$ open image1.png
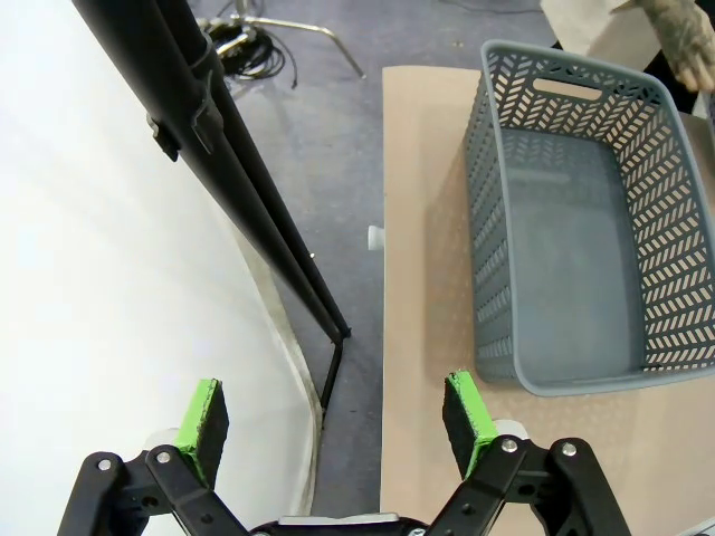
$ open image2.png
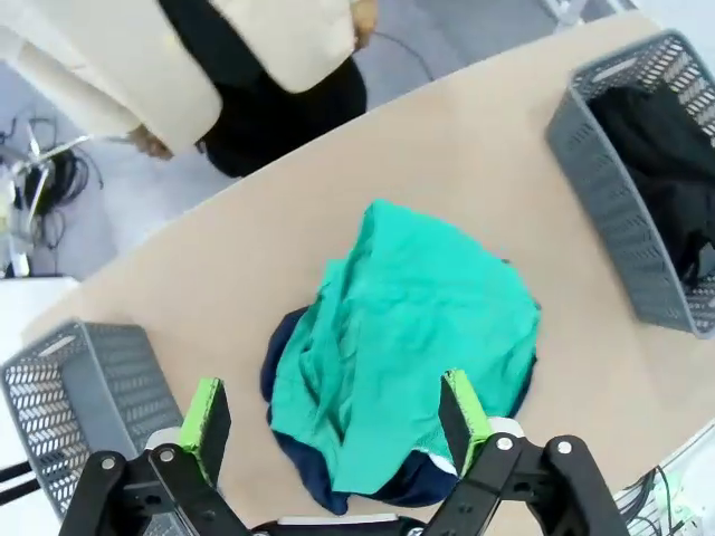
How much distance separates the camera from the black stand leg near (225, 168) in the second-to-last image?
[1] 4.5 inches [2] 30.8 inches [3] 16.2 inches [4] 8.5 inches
[4]
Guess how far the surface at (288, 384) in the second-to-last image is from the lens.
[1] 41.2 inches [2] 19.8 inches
[1]
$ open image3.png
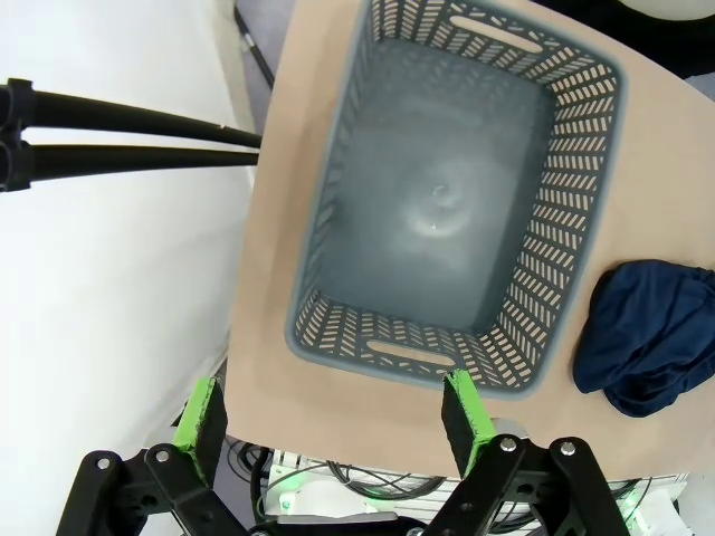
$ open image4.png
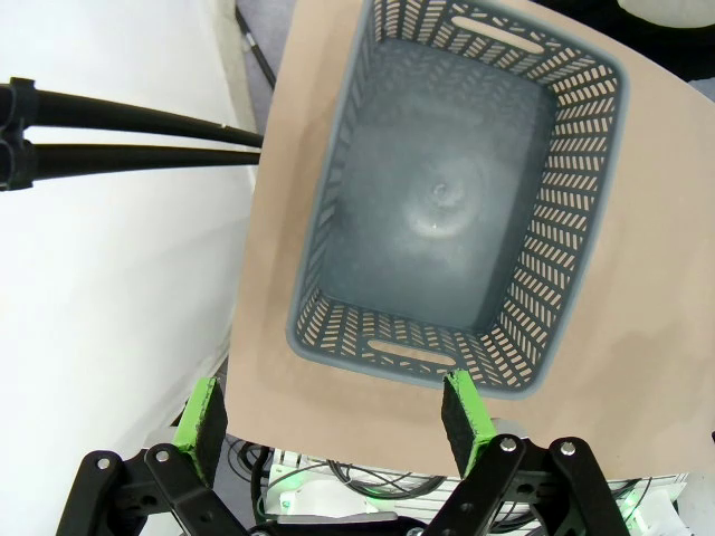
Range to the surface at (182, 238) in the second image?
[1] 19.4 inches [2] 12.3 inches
[1]
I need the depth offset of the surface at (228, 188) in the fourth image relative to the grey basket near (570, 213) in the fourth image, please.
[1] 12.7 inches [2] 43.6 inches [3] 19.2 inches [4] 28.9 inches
[4]
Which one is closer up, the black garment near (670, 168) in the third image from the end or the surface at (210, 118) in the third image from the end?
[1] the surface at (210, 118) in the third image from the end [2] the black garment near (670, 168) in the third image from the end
[2]
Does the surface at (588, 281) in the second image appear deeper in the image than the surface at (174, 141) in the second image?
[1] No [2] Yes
[1]
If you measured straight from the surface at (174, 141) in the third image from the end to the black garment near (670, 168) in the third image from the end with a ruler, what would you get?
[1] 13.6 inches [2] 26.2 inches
[2]
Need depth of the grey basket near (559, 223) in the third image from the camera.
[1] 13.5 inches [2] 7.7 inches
[1]
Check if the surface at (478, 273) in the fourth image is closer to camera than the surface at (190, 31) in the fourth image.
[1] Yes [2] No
[1]
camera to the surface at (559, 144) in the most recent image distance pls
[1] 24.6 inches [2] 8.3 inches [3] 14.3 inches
[3]
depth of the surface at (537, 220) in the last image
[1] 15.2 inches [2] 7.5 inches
[1]
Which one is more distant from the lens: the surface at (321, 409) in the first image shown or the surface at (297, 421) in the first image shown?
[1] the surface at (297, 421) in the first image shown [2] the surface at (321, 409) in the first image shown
[2]
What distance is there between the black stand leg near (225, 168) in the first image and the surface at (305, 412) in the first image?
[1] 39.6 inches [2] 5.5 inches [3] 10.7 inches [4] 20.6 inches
[1]
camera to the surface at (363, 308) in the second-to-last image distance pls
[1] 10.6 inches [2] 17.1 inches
[2]
